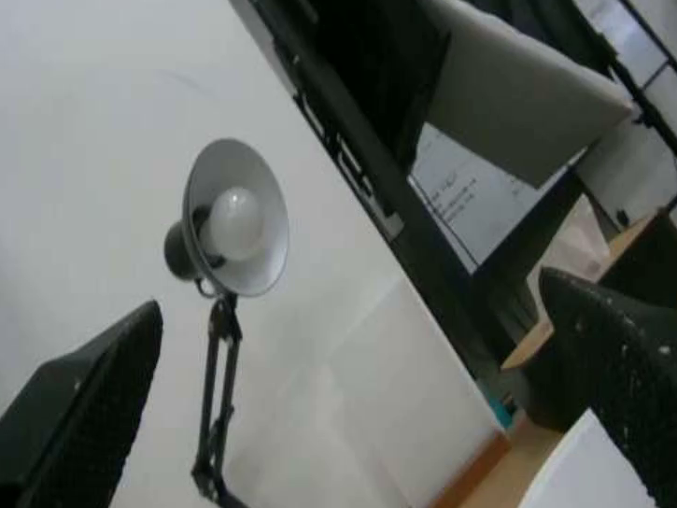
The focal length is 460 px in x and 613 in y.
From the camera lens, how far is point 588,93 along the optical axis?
93.1cm

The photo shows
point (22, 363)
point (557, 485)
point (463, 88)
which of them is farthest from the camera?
point (463, 88)

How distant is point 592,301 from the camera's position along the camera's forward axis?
0.310 ft

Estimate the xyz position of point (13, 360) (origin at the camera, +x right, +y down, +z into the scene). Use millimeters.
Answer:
(-537, 133, 711)

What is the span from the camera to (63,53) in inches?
31.67

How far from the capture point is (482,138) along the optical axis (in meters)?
1.114

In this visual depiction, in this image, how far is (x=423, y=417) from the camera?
0.762 metres

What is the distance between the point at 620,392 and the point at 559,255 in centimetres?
60.5

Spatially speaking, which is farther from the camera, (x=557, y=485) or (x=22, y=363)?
(x=22, y=363)

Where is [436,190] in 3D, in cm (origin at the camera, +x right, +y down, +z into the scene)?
(52.3, -25.6, 249.2)

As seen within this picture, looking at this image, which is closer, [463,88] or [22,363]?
[22,363]

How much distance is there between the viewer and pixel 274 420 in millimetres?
764

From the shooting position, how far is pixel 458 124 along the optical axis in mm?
1120

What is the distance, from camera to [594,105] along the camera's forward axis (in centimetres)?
93.3

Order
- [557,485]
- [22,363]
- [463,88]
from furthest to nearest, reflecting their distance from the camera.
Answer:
[463,88] → [22,363] → [557,485]

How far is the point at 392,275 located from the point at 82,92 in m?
0.612

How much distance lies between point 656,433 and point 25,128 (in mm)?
948

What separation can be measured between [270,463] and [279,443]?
0.098 feet

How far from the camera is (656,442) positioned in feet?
0.255

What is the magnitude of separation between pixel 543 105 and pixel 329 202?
504 mm

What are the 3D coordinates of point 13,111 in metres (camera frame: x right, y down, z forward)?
(-0.586, -0.193, 0.777)

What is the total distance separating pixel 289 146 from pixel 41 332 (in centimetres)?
48.2

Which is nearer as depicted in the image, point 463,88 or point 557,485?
point 557,485
